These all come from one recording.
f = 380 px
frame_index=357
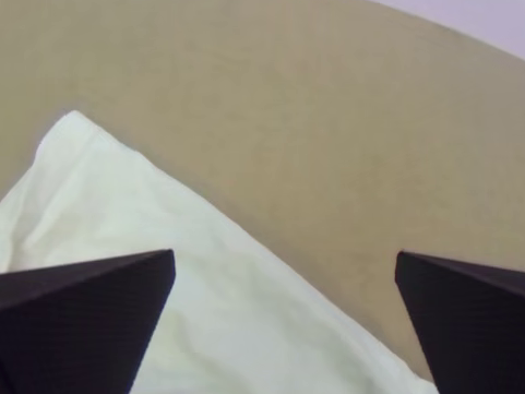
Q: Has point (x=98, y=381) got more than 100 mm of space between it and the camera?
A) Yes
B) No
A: B)
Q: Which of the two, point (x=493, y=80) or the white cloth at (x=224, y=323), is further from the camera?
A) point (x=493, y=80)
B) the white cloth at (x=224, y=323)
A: A)
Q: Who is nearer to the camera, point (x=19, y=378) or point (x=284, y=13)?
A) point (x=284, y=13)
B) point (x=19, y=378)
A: B)
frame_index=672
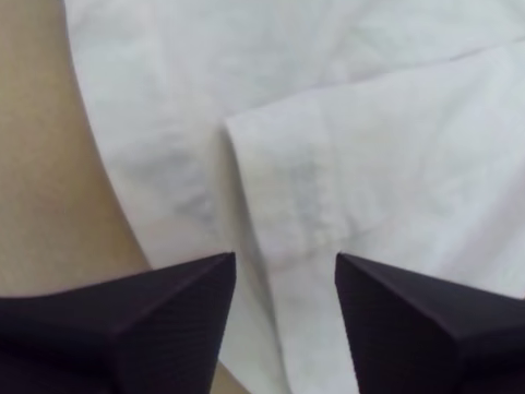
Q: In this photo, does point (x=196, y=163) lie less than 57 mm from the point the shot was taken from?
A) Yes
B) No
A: B)
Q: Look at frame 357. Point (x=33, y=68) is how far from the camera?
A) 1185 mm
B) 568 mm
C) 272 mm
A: C)
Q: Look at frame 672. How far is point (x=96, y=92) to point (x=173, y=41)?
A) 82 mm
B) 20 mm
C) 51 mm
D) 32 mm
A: D)
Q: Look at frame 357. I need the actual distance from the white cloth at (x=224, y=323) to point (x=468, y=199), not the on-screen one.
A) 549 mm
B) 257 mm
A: B)
